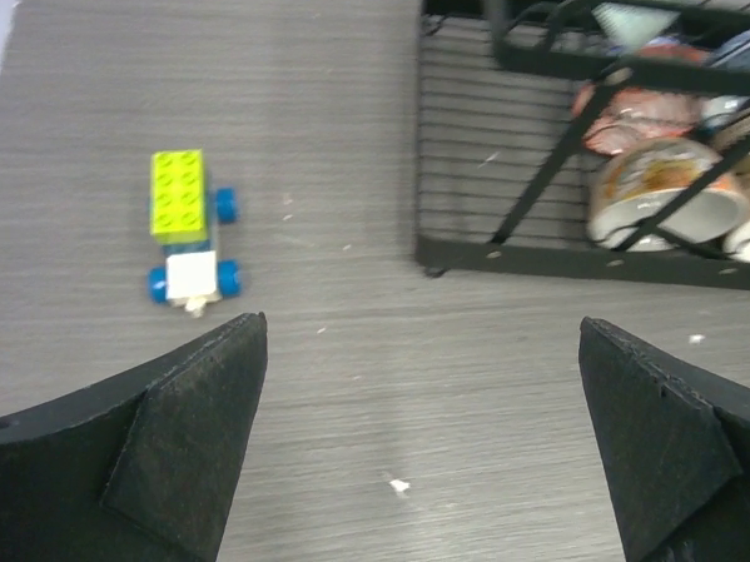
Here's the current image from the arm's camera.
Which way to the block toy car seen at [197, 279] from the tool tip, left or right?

left

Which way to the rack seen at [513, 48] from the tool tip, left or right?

right

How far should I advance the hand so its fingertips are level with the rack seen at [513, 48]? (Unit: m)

about 0.138 m

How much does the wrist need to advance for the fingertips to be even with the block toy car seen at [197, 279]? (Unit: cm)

about 15.8 cm

